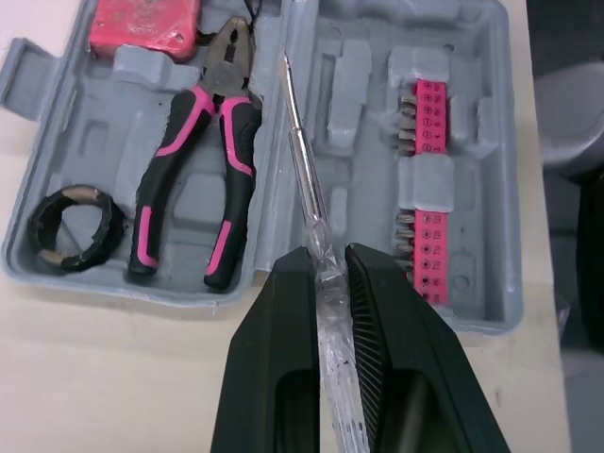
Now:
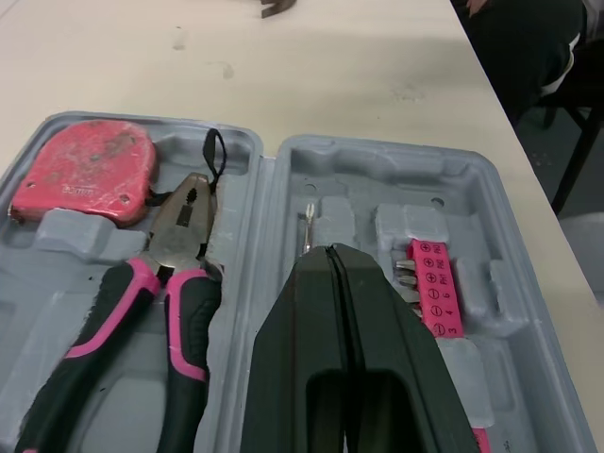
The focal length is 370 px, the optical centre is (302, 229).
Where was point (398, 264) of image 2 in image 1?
[403, 99]
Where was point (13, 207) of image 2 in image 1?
[91, 43]
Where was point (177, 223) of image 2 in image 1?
[225, 59]
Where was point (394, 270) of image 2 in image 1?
[399, 103]
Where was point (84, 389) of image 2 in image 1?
[171, 177]
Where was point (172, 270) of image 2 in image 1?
[223, 97]
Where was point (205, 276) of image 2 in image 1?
[249, 102]
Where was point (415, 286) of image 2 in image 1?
[414, 116]
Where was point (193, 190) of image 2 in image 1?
[235, 31]
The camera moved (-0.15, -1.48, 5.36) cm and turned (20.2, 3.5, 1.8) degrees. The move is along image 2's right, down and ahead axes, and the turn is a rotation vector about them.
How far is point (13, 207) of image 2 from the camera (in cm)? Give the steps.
In image 1: (91, 43)
Lens distortion: small
With the camera's turn undone = (91, 43) rotated by (-20.2, -3.5, -1.8) degrees = (80, 190)
Parallax in x = 80 - 13 = 67 px
Pixels from centre = 80 - 302 = -222 px
Depth = (focal length × move right - pixels from centre × move ahead) / parallax = (370 × (-0.15) - (-222) × 5.36) / 67 = (-55.5 - (-1189.92)) / 67 = 1134.42 / 67 = 16.9 cm
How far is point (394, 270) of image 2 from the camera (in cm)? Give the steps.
In image 1: (399, 103)
Lens distortion: small
With the camera's turn undone = (399, 103) rotated by (-20.2, -3.5, -1.8) degrees = (369, 236)
Parallax in y = 236 - 270 = -34 px
Pixels from centre = 236 - 229 = 7 px
Depth = (focal length × move down - pixels from centre × move ahead) / parallax = (370 × (-1.48) - 7 × 5.36) / (-34) = (-547.6 - 37.52) / (-34) = -585.12 / (-34) = 17.2 cm
